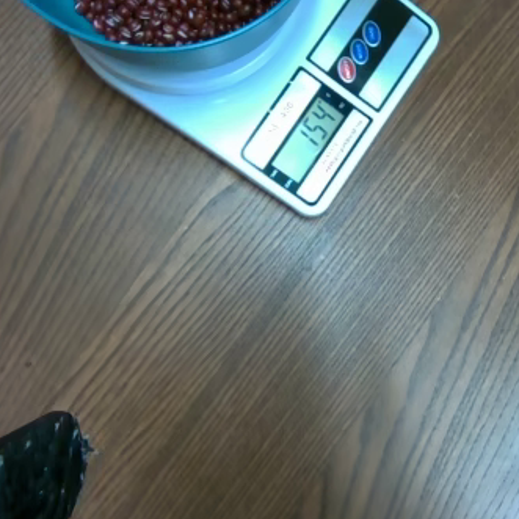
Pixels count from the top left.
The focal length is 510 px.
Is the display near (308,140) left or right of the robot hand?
Easy: left.

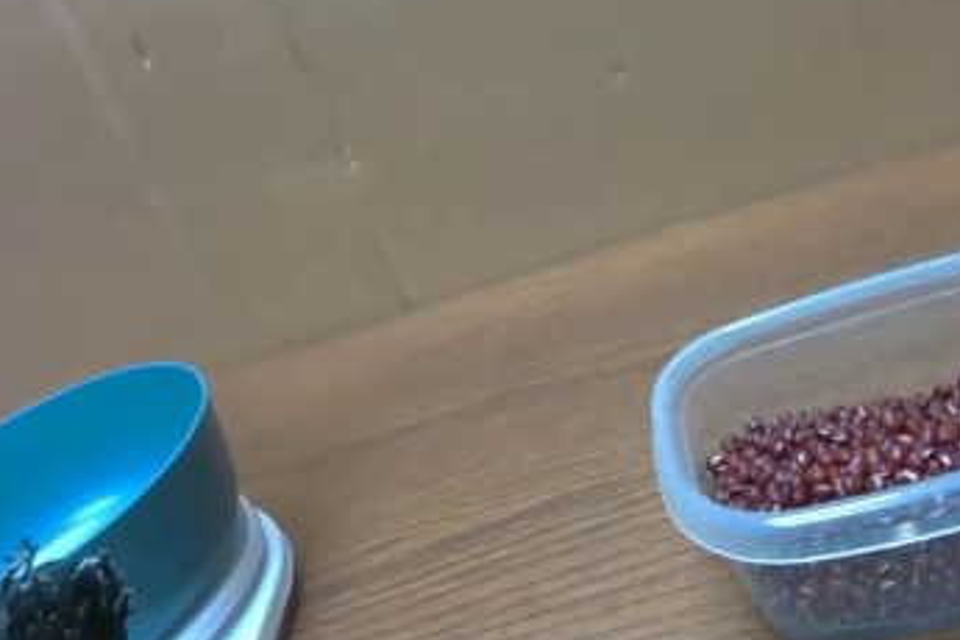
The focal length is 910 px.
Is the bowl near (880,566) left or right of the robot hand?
Easy: right.

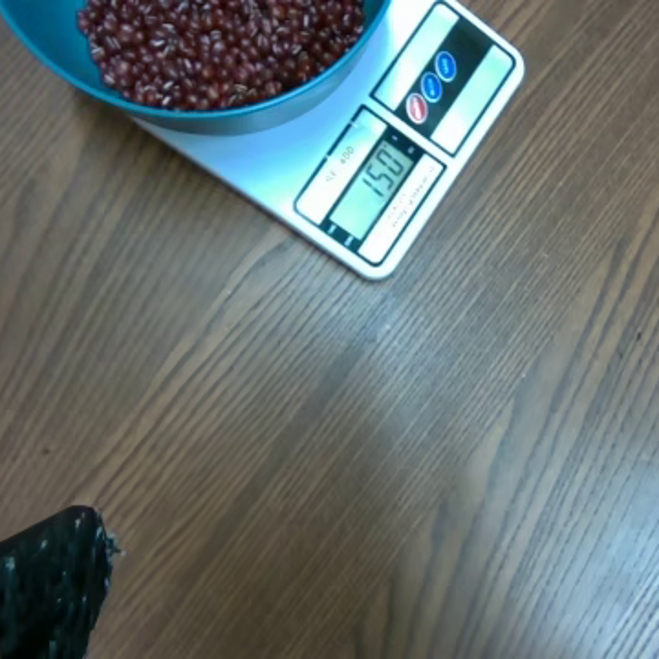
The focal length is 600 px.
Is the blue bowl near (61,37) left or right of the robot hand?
Easy: left.

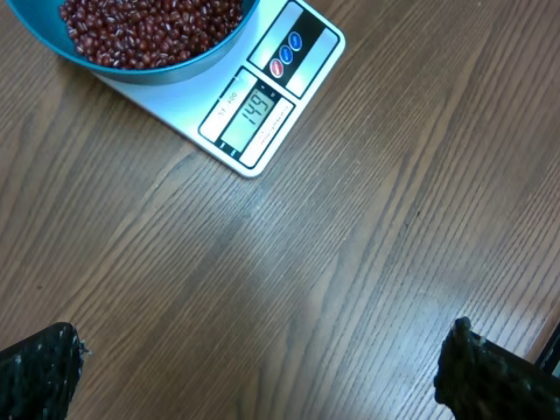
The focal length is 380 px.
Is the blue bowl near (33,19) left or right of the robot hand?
Easy: left.

